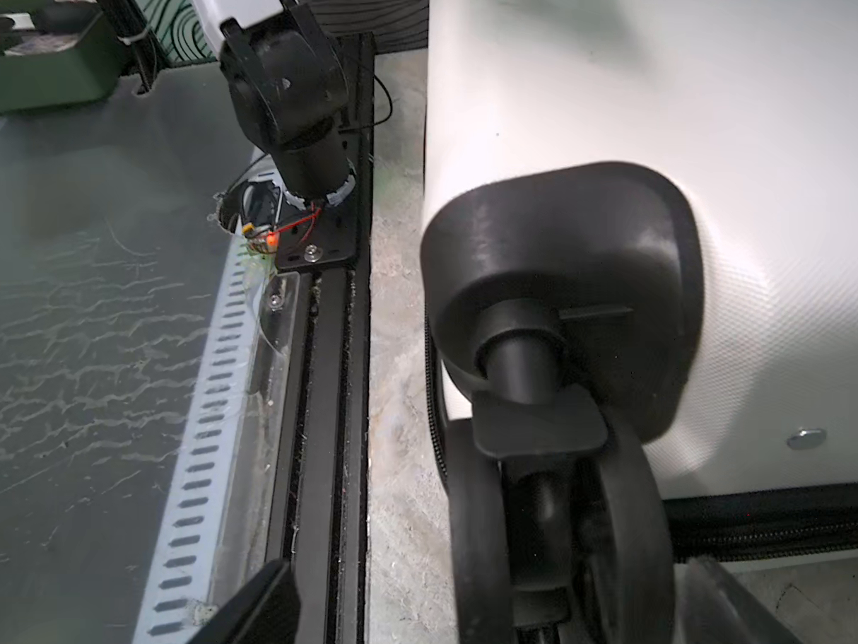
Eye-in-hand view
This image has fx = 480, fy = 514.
If a hook dragged the black wheel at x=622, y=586 horizontally until it reached the nearer side edge of the picture, would it move right or left?
Right

If I poke the black wheel on its right side, will it slide toward the centre of the photo?
Yes

Imagine wiping the image blank with a sideways stroke beginning at the right border. Does the suitcase at x=782, y=238 vanish ahead of the centre point?
Yes

